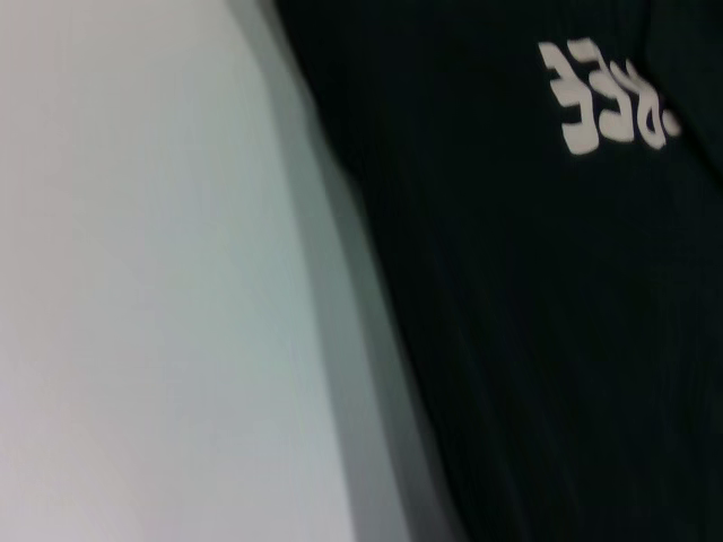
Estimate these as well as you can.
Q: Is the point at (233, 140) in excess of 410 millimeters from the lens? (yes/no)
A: No
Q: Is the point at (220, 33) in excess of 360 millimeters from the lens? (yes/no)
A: No
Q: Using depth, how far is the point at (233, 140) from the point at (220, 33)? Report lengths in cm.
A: 3.4
